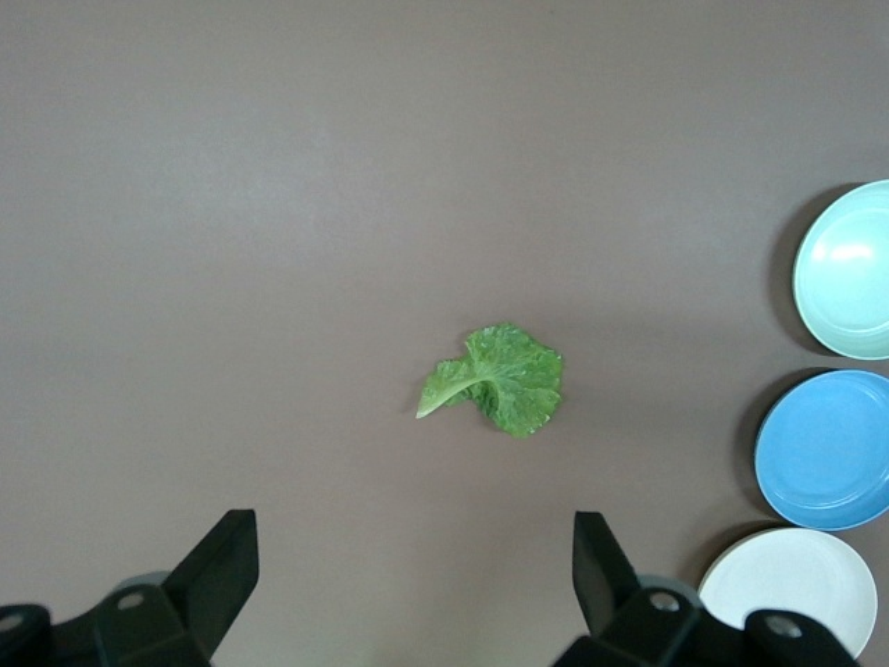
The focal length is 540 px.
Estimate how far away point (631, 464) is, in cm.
64.7
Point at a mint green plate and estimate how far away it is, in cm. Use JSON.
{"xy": [848, 271], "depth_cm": 60.6}
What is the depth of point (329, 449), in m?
0.632
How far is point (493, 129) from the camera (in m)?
0.576
